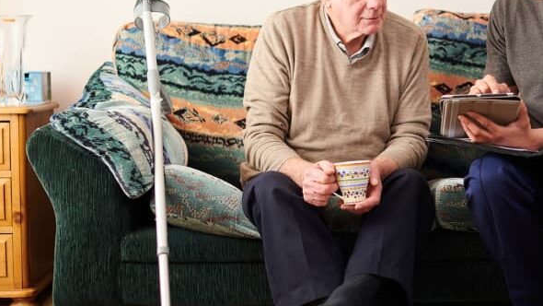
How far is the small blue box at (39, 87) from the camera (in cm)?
282.0
